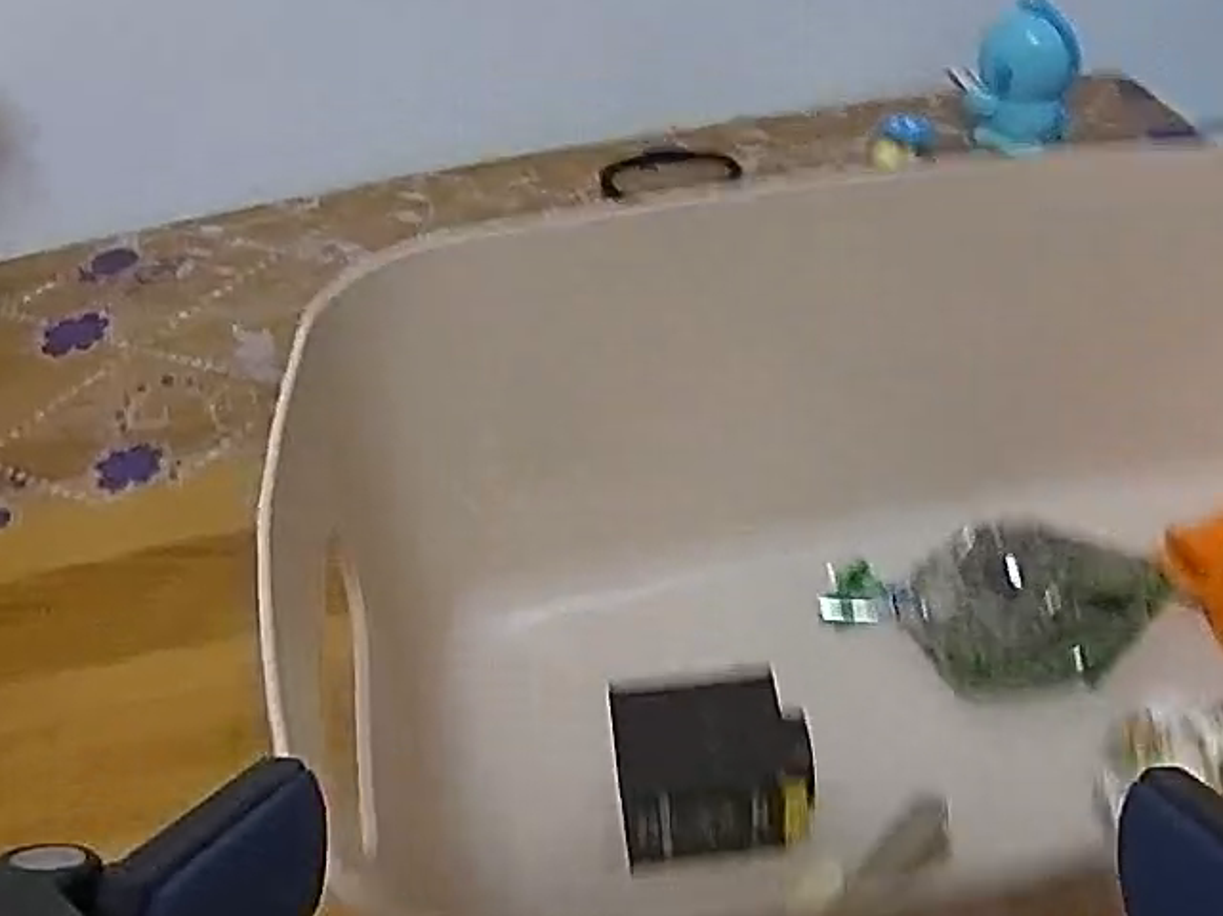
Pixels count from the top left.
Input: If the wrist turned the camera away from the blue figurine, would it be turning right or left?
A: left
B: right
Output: A
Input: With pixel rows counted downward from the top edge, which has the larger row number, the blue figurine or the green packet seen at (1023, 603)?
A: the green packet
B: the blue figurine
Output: A
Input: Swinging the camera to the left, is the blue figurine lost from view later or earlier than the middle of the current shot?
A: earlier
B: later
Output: A
